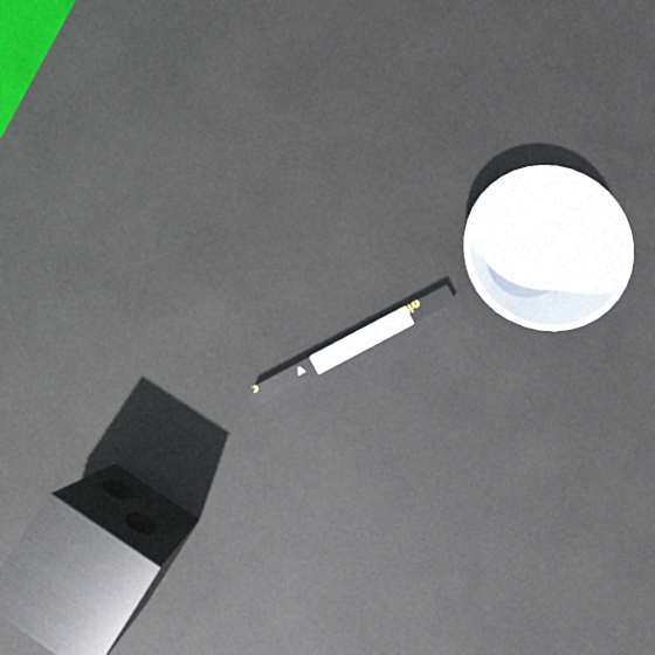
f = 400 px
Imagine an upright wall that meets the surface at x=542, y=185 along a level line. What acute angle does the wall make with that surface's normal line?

61°

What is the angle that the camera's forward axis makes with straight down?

5°

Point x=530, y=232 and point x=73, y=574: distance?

363 millimeters

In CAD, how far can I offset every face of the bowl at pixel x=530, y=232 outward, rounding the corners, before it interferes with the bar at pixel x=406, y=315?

17 millimeters

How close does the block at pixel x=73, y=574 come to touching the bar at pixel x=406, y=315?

91 millimeters

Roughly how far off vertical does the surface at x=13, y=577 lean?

90°

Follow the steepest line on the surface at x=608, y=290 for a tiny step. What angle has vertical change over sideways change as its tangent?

70°

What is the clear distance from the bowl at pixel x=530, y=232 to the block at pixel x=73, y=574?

246 millimeters

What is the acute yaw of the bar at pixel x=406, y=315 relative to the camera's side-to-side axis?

28°

